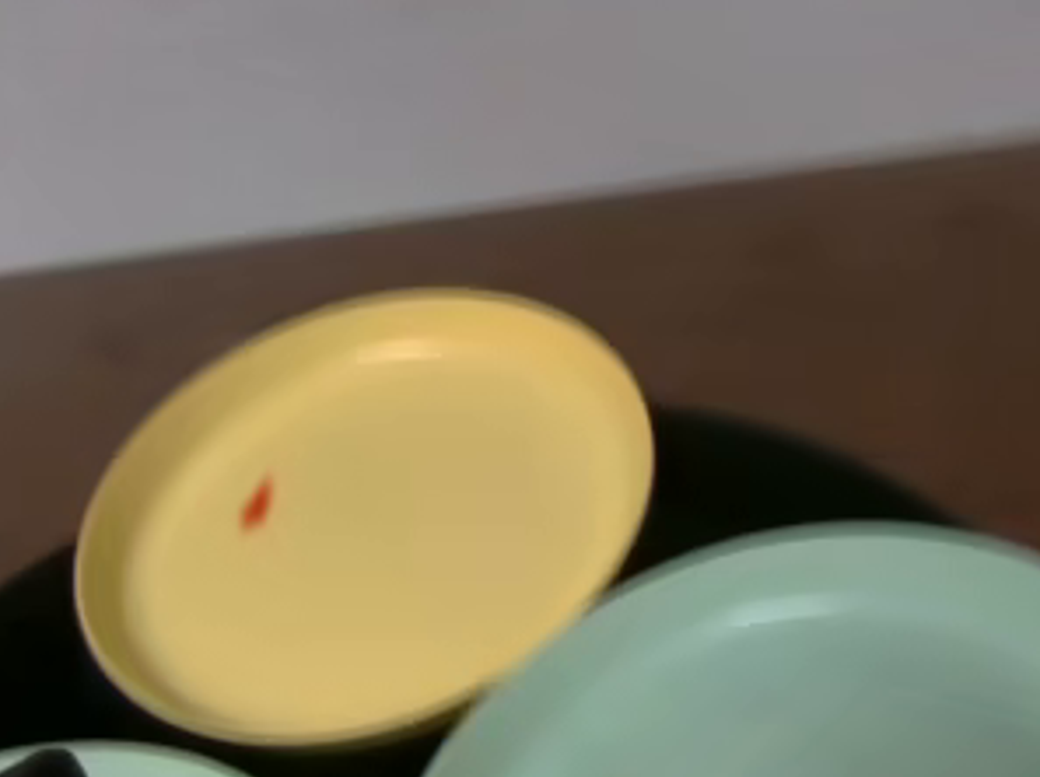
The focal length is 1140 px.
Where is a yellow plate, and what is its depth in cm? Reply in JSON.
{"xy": [369, 509], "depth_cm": 37.5}
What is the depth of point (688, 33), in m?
0.566
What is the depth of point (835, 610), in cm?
30.4
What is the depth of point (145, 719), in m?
0.332
